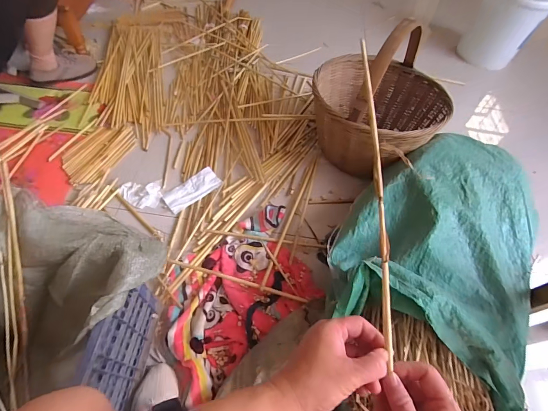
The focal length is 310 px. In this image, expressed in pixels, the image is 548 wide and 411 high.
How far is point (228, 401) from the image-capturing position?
253 mm

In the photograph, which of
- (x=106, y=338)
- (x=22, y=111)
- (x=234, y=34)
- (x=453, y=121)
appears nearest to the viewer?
(x=106, y=338)

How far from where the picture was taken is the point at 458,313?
52.4cm

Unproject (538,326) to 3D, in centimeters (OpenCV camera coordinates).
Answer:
(79.7, 36.6, 92.5)

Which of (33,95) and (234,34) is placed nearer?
(33,95)

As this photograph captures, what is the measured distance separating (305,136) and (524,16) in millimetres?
1198

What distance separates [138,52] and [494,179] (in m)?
1.41

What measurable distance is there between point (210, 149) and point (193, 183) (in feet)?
0.54

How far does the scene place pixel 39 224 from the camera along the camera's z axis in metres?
0.52

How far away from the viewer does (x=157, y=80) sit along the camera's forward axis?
1.26 metres

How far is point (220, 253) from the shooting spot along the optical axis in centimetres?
83.8

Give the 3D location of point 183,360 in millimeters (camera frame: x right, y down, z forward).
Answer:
(-195, 336, 664)

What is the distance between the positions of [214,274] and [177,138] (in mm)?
546

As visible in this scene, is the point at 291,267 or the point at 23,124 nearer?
the point at 291,267

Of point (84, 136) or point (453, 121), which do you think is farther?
point (453, 121)

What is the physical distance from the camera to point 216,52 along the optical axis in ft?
4.47

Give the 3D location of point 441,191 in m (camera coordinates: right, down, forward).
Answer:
(0.413, -0.035, 0.757)

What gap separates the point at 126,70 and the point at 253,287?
104.0cm

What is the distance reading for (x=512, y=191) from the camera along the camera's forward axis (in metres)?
0.81

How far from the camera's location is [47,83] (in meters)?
1.16

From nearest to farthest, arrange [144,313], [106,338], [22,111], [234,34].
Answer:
1. [106,338]
2. [144,313]
3. [22,111]
4. [234,34]

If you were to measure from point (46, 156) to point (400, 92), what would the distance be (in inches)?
47.54

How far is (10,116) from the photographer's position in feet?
3.44
